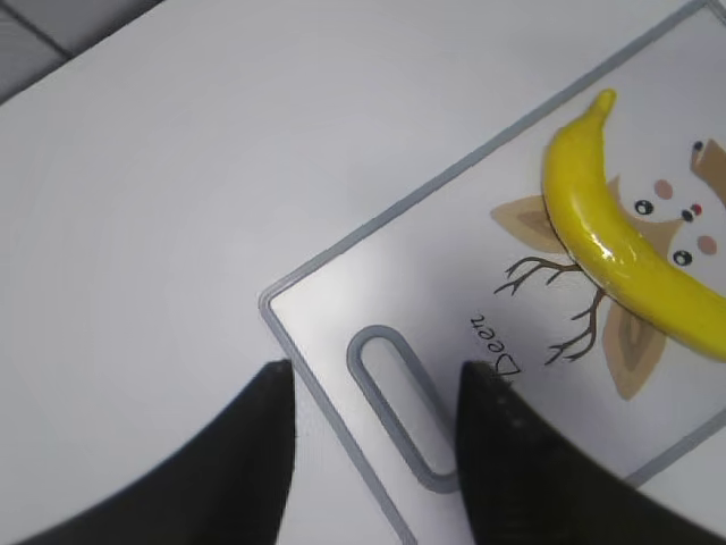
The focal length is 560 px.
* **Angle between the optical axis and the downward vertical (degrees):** 5
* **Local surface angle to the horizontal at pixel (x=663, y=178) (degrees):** 2
